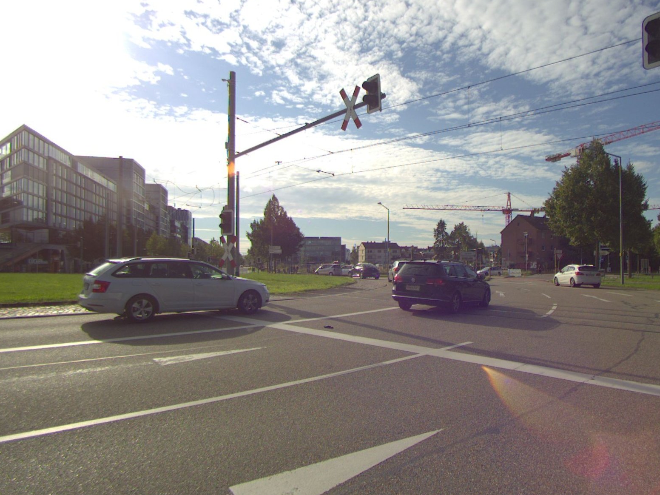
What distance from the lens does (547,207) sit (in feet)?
123

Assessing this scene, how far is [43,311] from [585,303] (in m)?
16.3

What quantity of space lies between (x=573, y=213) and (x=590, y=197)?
6.11ft

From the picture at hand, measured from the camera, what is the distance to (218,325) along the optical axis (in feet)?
29.4

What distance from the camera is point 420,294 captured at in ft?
35.8

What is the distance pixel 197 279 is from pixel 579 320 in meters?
9.68

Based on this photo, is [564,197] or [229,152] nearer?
[229,152]

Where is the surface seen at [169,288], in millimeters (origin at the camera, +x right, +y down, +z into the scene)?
(-3790, 947, 10145)

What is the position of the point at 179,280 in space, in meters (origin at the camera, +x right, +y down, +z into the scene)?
(-3.63, 0.77, 10.34)

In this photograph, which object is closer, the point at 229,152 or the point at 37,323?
the point at 37,323

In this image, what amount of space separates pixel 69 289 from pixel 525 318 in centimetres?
1049

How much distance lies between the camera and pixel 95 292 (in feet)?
30.4

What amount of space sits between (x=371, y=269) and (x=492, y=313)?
26.6 metres

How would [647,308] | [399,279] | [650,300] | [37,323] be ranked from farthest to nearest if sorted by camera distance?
[650,300]
[647,308]
[399,279]
[37,323]

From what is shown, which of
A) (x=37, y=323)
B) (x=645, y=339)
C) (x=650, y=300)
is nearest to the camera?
(x=645, y=339)

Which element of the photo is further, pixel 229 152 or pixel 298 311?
pixel 229 152

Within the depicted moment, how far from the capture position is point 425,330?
8565mm

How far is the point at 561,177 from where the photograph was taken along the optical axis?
117 ft

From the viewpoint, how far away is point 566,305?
13190 millimetres

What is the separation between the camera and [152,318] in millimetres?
10000

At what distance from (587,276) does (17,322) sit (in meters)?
30.1

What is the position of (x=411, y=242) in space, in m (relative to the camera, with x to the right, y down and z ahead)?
(10.29, -0.60, 52.46)

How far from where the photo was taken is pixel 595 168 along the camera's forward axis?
34083mm
